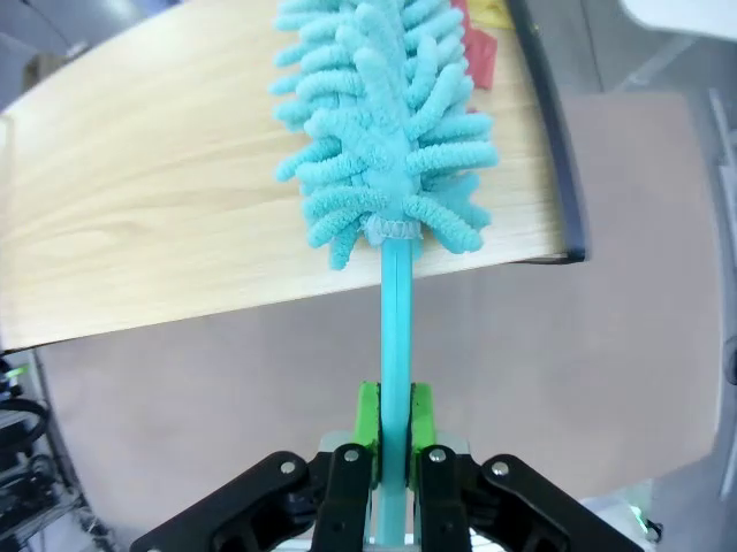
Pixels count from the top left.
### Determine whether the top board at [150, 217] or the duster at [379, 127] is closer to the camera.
The duster.

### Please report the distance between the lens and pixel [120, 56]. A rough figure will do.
8 inches.

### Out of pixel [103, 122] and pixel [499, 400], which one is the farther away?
Pixel [499, 400].

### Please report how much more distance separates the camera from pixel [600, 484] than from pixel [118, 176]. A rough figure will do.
12 inches.

